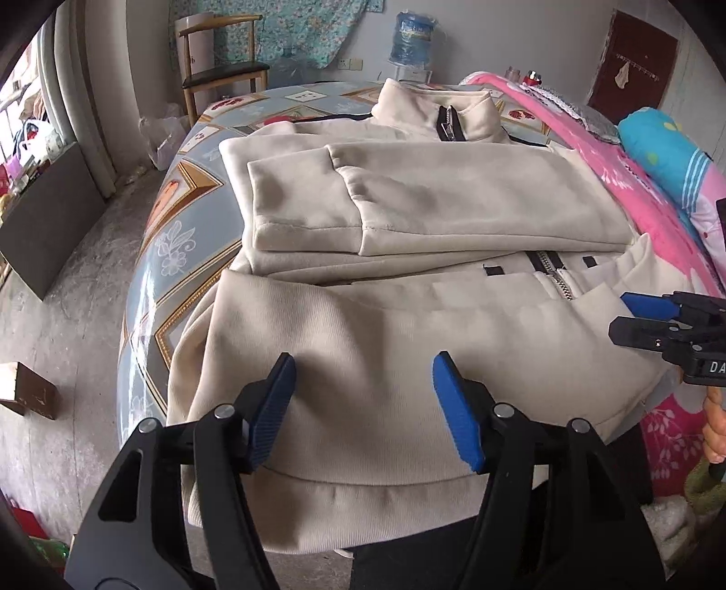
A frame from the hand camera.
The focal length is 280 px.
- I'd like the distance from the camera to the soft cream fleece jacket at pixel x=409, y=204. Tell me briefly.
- Depth: 7.7 inches.
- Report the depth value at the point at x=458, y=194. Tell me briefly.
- That's 8.9 inches.
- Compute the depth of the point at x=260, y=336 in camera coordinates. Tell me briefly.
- Somewhere near 4.7 inches.
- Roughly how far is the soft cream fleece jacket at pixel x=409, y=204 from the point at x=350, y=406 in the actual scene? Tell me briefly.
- About 5.7 inches.
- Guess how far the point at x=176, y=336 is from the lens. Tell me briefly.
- 5.3 inches.
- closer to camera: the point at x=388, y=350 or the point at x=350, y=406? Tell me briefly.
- The nearer one is the point at x=350, y=406.
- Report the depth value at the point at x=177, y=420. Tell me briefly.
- Looks like 4.0 inches.
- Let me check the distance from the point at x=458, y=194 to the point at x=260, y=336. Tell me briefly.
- ~7.8 inches
